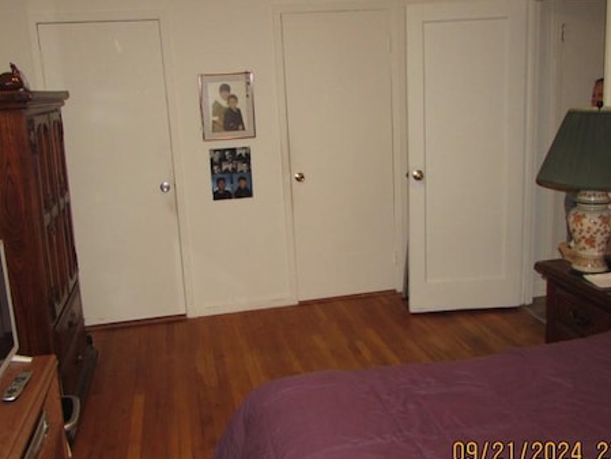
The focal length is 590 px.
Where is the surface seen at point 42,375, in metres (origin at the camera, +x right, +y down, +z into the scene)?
(-0.88, 0.49, 1.97)

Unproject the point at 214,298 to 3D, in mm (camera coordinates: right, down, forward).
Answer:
(-618, 468, 3989)

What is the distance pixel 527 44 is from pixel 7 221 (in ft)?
9.74

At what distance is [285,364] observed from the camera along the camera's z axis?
325 centimetres

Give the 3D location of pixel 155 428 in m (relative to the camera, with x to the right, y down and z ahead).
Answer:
(-0.68, 0.90, 2.67)

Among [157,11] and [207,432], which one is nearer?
[207,432]

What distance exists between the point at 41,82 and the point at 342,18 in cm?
190

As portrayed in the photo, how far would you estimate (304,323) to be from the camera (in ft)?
12.5

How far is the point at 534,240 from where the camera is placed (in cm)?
384

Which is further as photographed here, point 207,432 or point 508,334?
point 508,334

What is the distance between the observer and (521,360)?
1777 millimetres

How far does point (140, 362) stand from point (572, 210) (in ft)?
7.72

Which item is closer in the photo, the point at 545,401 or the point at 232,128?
the point at 545,401

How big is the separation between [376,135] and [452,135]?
1.81 ft

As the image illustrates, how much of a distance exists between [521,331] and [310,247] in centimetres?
142

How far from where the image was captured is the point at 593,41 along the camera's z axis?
12.1 ft

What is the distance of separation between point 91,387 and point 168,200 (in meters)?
1.25

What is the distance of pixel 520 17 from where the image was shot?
11.4 ft

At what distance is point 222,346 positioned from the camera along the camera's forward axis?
11.5ft

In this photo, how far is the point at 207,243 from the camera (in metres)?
3.90

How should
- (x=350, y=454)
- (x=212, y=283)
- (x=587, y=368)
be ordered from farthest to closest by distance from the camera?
(x=212, y=283), (x=587, y=368), (x=350, y=454)

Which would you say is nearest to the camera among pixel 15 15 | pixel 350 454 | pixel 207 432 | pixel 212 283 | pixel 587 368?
pixel 350 454

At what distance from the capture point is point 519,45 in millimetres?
3523
